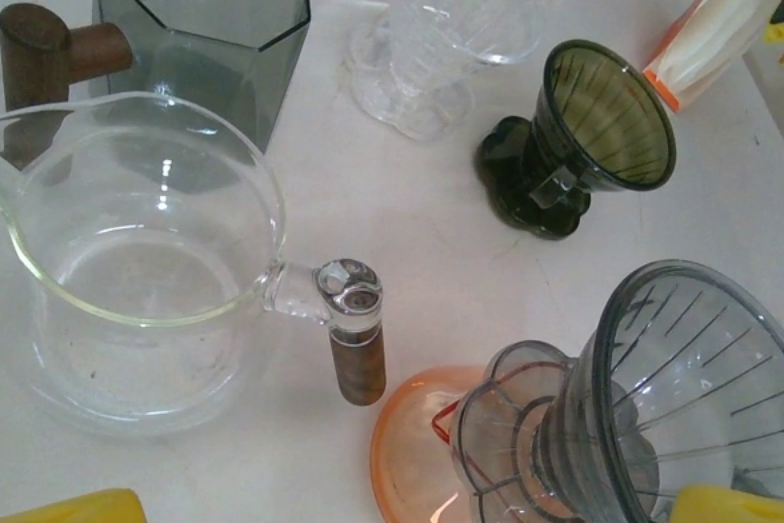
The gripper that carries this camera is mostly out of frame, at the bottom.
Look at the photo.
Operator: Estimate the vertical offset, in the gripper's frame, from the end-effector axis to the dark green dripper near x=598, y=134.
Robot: Up by 3.1 centimetres.
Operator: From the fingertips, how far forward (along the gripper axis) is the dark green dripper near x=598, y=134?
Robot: 31.5 centimetres.
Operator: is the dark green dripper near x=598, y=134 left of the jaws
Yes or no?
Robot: No.
